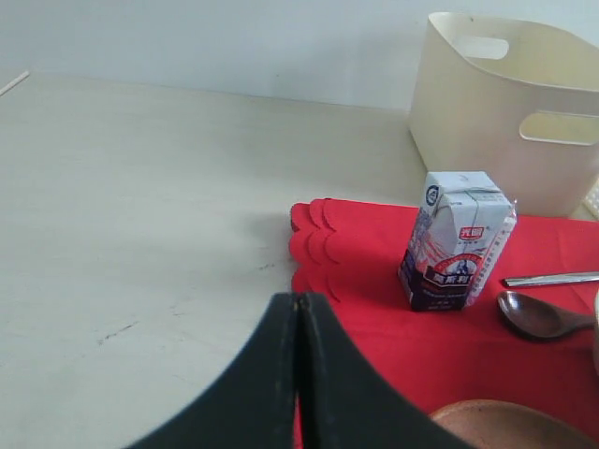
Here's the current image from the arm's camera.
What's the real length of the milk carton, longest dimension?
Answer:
107 mm, roughly.
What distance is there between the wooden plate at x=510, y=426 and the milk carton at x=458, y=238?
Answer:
Estimated: 114 mm.
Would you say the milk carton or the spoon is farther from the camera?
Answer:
the spoon
